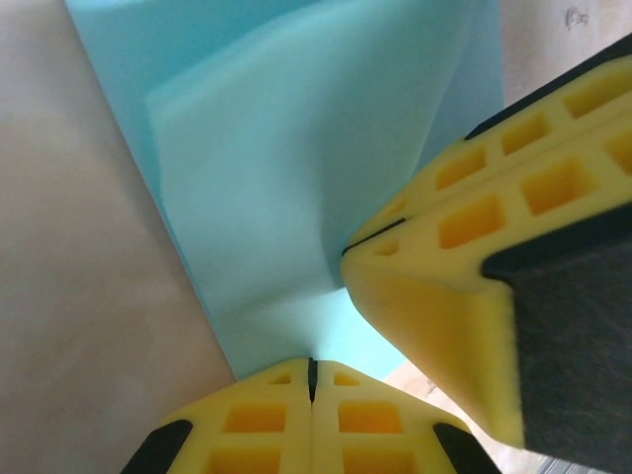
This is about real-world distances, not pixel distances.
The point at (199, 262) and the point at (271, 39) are 43 millimeters apart.
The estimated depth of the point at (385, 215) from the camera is 82 millimeters.
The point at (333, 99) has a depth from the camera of 80 millimeters.
